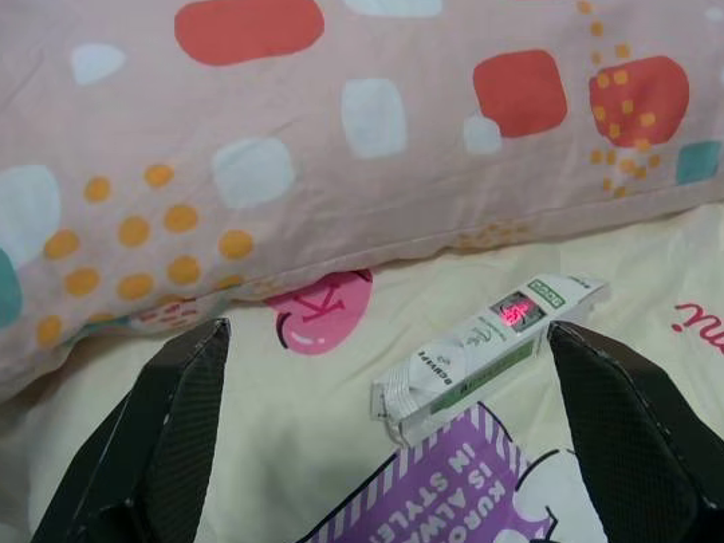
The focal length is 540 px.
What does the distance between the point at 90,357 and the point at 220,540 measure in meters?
0.123

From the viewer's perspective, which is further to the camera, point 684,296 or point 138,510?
point 684,296

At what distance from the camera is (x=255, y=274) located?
0.292 metres

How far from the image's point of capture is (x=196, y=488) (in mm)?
88

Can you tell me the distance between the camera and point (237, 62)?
282 millimetres

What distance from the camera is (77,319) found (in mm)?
263

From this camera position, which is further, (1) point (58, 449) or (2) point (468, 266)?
(2) point (468, 266)

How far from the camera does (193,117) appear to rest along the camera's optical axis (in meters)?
0.271

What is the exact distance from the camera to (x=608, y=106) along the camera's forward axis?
0.351 meters

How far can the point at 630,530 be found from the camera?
0.083 meters

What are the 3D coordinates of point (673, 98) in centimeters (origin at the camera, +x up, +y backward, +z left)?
(11.2, -36.3, -20.1)

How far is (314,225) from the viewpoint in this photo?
293 millimetres

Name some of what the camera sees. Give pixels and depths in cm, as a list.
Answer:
- small white box (486, 359): 30.9 cm

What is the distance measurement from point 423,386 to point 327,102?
15.9 cm

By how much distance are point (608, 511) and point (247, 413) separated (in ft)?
0.802

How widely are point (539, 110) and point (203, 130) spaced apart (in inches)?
7.63

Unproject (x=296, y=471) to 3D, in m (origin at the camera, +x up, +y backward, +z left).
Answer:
(-0.109, -0.301, 0.036)

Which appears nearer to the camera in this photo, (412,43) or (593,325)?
(412,43)
